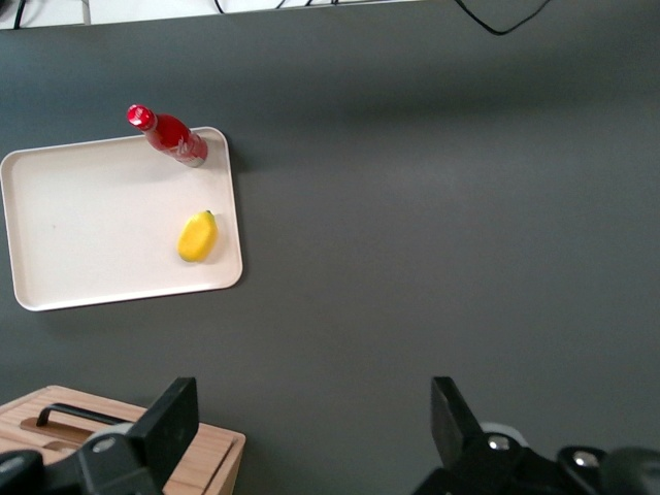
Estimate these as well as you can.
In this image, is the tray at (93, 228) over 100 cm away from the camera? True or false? false
